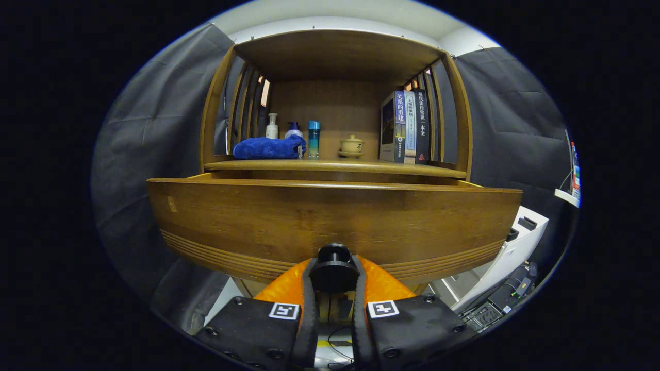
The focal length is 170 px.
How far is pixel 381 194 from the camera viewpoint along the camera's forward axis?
0.15m

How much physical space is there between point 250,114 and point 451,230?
1.964ft

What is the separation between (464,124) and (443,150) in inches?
4.74

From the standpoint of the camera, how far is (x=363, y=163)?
0.30m

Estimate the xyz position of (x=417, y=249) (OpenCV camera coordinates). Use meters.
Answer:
(0.094, 0.074, 0.164)

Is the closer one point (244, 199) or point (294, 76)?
point (244, 199)

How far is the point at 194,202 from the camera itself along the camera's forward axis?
0.494 ft

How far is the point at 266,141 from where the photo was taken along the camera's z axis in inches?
15.71

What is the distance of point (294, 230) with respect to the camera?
159mm

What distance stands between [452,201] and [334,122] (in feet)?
1.86

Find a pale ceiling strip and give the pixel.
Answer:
(335, 15)

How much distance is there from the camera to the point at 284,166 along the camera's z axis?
0.28 metres

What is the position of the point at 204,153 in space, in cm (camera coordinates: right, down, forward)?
(-27.7, -9.4, 27.2)

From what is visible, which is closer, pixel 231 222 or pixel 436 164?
pixel 231 222

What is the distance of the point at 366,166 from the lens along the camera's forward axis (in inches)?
11.05

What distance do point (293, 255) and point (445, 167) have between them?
406 millimetres

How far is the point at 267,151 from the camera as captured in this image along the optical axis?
0.38 meters

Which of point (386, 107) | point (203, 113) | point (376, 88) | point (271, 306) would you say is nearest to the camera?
point (271, 306)
